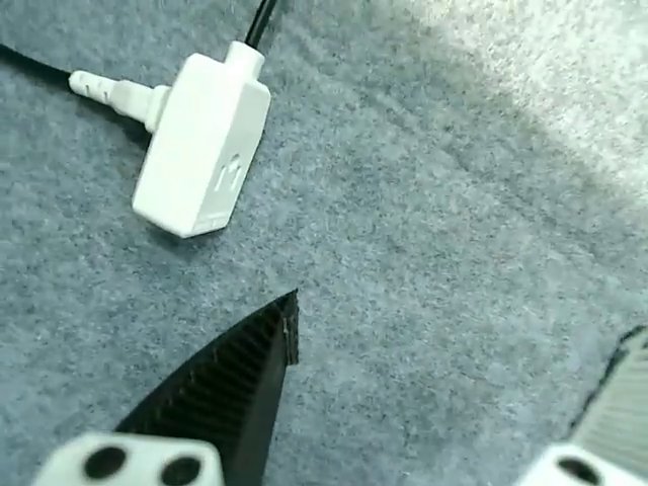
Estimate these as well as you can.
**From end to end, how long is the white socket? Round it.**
6 cm.

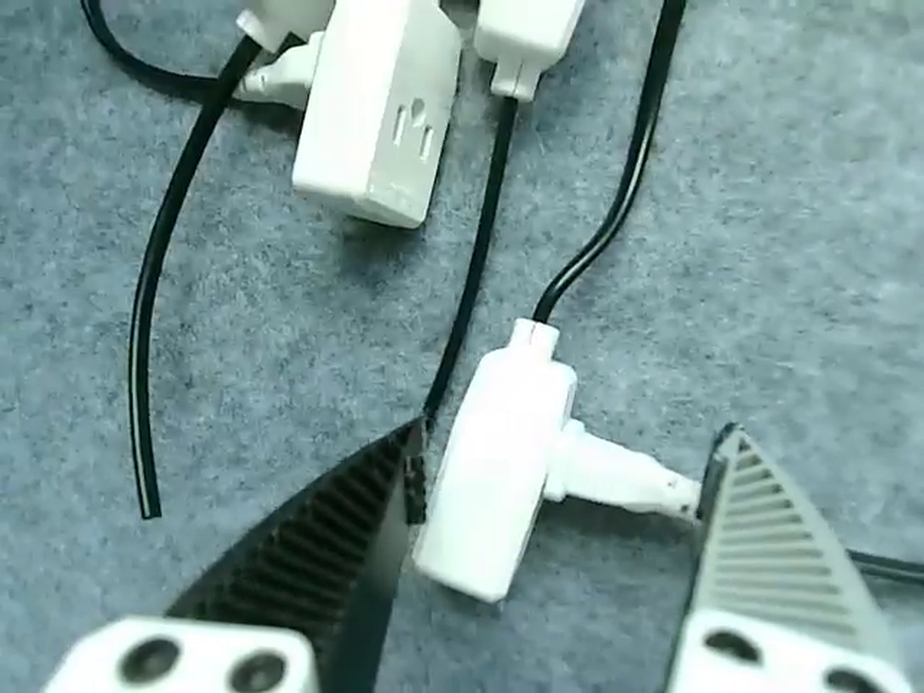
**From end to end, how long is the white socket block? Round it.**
6 cm.

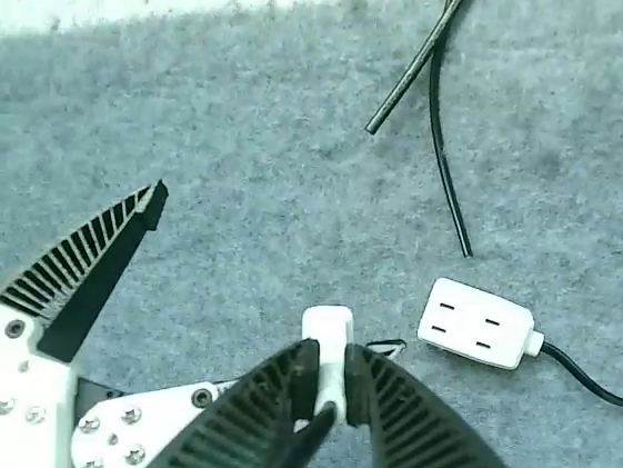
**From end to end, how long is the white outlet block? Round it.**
6 cm.

